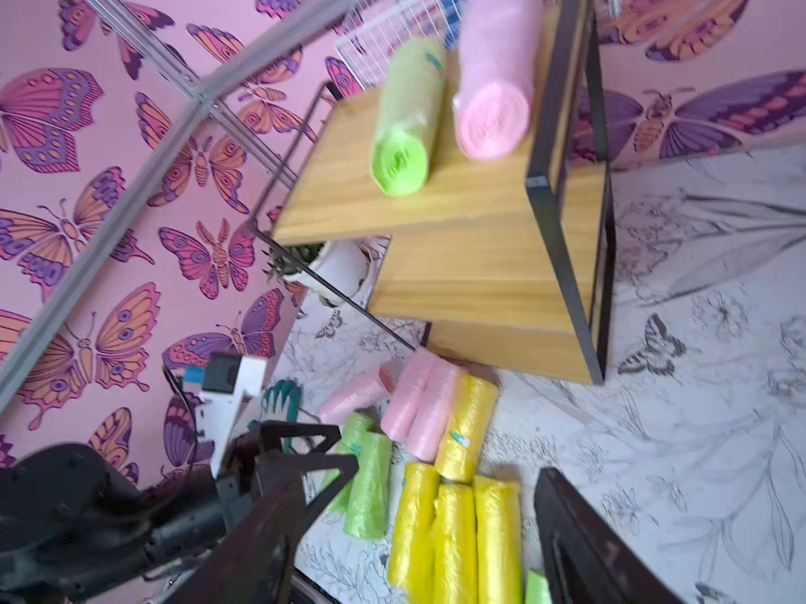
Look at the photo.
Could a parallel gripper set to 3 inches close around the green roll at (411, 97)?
yep
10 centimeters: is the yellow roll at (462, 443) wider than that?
nope
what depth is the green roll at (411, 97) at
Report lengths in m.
0.243 meters
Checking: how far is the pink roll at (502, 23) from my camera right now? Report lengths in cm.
22.5 centimeters
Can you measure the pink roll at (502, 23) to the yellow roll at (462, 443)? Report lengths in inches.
16.9 inches
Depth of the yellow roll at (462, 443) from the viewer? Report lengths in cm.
46.5 centimeters
